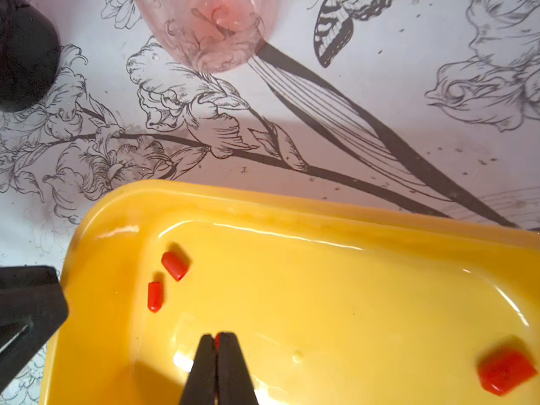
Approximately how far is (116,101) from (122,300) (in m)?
0.14

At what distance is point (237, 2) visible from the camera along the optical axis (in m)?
0.20

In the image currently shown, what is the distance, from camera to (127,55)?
0.694 feet

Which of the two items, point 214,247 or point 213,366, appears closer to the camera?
point 213,366

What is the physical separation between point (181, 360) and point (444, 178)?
191 mm

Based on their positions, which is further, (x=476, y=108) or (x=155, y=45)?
(x=155, y=45)

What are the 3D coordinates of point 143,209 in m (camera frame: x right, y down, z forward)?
(-0.074, 0.004, 0.157)

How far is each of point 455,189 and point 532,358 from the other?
0.272 ft

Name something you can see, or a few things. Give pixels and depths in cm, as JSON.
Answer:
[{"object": "screw protection sleeve", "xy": [156, 297], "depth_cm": 18.4}]

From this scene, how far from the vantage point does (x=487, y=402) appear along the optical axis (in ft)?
0.57

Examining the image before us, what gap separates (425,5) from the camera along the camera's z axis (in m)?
0.19

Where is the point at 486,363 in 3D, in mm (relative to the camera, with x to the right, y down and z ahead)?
(107, 75, 173)

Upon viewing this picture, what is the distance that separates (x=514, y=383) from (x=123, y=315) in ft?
0.70

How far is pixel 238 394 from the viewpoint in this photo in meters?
0.07

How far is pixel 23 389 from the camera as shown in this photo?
0.661 ft

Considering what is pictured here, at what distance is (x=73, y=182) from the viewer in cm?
20.9

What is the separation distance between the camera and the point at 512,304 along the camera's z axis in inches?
6.87

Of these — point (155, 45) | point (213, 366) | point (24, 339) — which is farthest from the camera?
point (155, 45)
